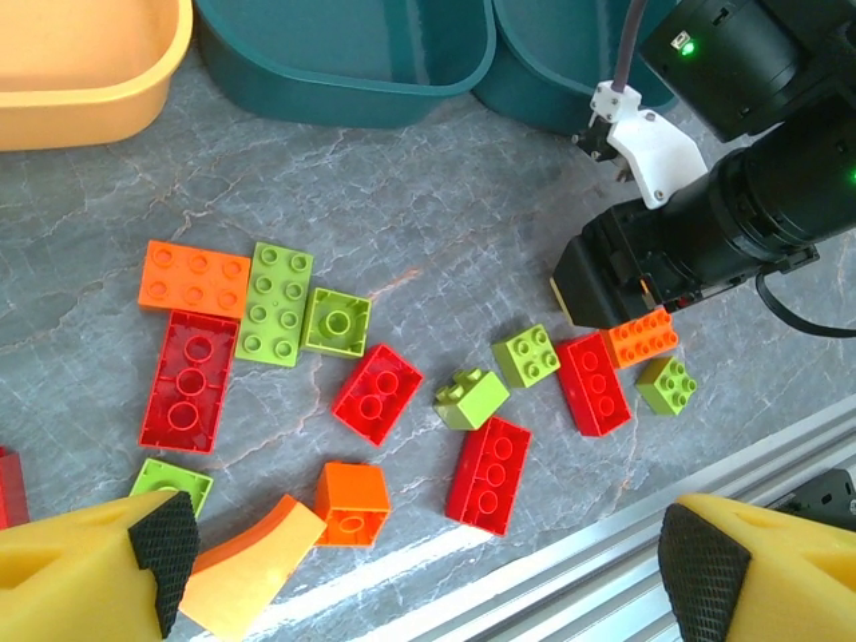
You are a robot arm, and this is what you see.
If a cursor that belongs on the green brick @ (269,340) sat on the yellow-green lego @ (527,360) instead, which way would it be off, right or left?
=> Right
If the orange lego @ (189,280) were nudged slightly to the right in the image, would the gap between it and the yellow-green lego @ (527,360) in the photo shrink?
=> Yes
